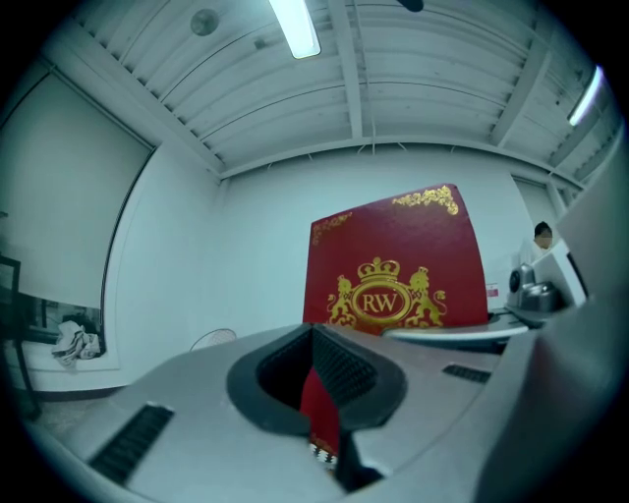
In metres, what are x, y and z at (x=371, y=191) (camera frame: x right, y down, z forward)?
(0.595, -0.625, 1.381)

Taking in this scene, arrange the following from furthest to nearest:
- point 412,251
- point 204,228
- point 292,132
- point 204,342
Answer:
point 204,228, point 292,132, point 204,342, point 412,251

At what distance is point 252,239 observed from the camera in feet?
5.099

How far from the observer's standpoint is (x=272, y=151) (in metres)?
1.655

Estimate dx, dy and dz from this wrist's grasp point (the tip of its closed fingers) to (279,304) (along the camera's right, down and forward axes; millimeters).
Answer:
(-309, 410, 1171)

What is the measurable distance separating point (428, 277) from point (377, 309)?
46 millimetres

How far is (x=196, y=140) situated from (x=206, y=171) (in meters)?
0.447

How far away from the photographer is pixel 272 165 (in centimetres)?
183.3

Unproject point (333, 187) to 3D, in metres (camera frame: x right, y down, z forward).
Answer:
(0.219, -0.700, 1.497)

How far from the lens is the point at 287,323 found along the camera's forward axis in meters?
1.213

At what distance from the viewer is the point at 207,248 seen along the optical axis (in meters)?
1.690

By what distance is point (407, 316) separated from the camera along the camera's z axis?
0.093 metres

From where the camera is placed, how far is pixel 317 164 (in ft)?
5.401

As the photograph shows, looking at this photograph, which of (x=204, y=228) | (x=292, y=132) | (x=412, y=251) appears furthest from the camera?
(x=204, y=228)

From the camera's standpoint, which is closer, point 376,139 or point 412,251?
point 412,251

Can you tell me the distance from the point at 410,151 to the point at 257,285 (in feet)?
7.588

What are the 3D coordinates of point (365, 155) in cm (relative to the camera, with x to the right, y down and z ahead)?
(61.6, -115.2, 152.5)

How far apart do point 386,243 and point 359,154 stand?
1.912 m

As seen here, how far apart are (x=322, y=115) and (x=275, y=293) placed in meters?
1.915

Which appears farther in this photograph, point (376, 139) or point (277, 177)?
point (277, 177)

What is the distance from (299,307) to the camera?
4.042 ft

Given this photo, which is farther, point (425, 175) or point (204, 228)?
point (204, 228)

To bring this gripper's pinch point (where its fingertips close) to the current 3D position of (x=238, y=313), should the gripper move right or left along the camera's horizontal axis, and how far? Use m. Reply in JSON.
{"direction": "left", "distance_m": 0.762}

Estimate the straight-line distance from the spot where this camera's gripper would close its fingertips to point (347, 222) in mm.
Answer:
94

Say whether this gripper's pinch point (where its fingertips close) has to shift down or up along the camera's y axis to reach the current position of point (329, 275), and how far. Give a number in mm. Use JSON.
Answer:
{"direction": "up", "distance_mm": 31}

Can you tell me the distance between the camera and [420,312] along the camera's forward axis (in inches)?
3.48

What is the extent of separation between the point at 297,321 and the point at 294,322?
2.9 centimetres
